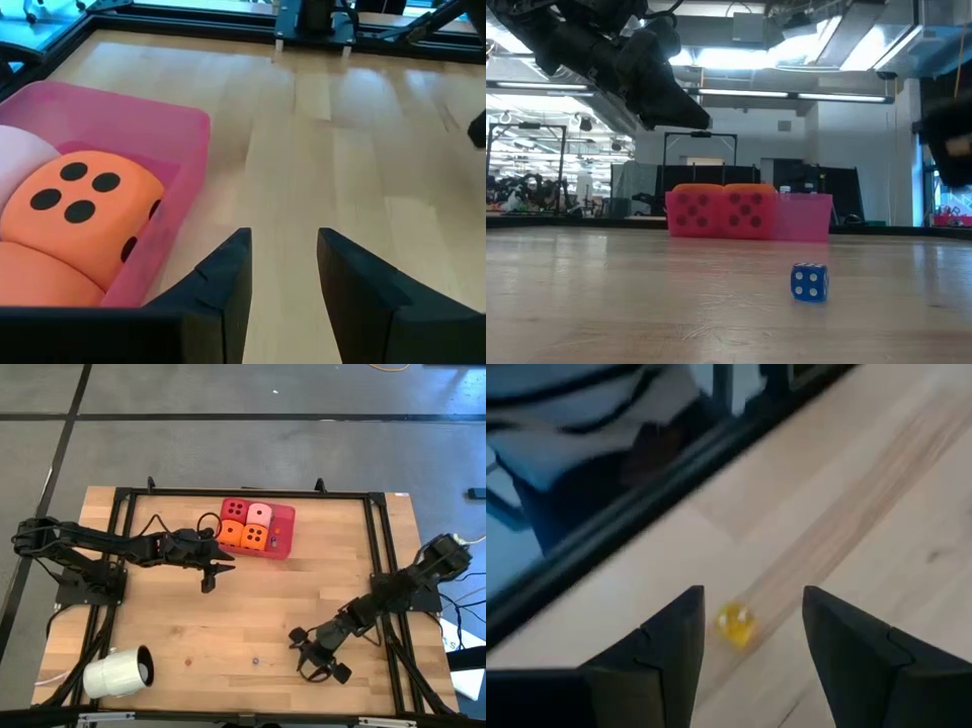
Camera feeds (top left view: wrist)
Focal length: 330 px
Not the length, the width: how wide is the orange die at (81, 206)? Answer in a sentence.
The orange die at (81, 206) is roughly 7.9 centimeters across.

